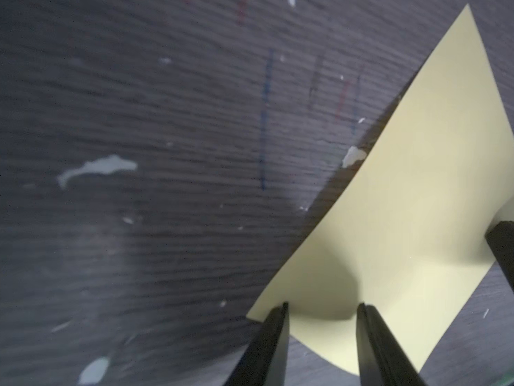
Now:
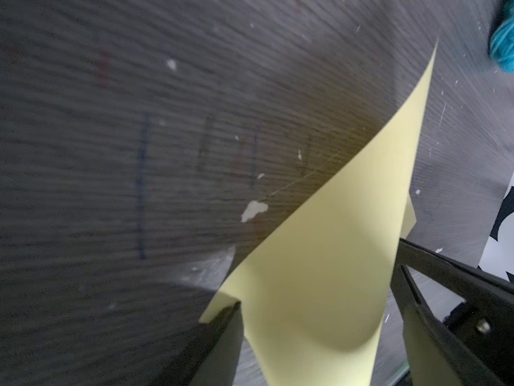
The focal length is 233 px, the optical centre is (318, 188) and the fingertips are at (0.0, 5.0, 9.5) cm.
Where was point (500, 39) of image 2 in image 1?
out of view
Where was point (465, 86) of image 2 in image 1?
out of view
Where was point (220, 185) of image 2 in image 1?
[325, 126]
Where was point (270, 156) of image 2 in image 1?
[371, 100]
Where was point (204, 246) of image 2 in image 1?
[309, 186]
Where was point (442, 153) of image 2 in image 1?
out of view
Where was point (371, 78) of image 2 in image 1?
[482, 12]
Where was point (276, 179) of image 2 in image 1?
[375, 126]
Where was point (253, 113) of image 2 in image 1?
[357, 52]
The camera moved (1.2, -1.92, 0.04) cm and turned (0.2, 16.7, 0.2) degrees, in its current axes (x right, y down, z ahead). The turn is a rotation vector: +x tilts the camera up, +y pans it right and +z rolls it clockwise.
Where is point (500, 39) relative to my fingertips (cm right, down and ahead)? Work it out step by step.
Match in image 1: out of view, so can't triangulate
Estimated depth ≈ 18.4 cm
Right of the camera ≈ 14.4 cm
Down from the camera ≈ -11.1 cm
Offset = (right, down, depth) - fingertips = (14.4, -11.1, 18.4) - (0.0, 5.0, 9.5) = (14.4, -16.1, 8.9) cm
Between the fingers? no
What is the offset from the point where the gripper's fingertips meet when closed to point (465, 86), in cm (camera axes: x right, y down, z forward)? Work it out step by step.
Match in image 1: out of view, so can't triangulate
Estimated depth ≈ 18.8 cm
Right of the camera ≈ 11.8 cm
Down from the camera ≈ -7.7 cm
Offset = (right, down, depth) - fingertips = (11.8, -7.7, 18.8) - (0.0, 5.0, 9.5) = (11.8, -12.7, 9.3) cm
Between the fingers? no
